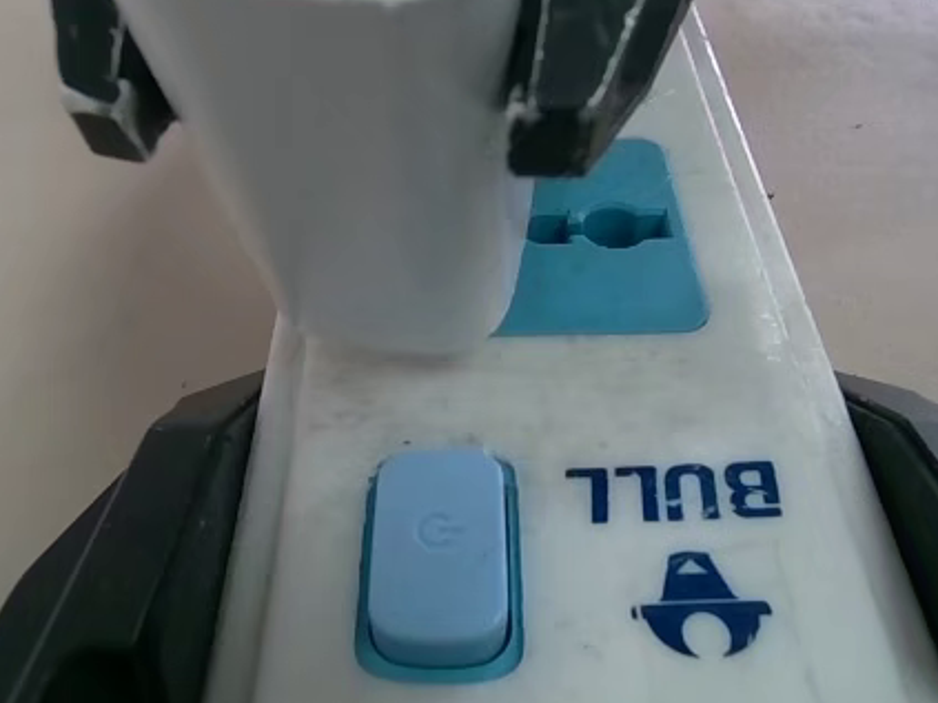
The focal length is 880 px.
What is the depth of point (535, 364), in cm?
9.2
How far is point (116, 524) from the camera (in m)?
0.072
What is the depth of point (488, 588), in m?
0.072
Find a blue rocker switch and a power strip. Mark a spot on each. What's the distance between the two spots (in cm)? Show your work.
Blue rocker switch: at (442, 557), depth ≈ 7.4 cm
Power strip: at (746, 393), depth ≈ 8.8 cm
Offset across the image ≈ 3.3 cm
Depth offset = 8.8 - 7.4 = 1.4 cm
Distance = sqrt(offset across the image^2 + depth offset^2) = sqrt(3.3^2 + 1.4^2) = 3.6 cm
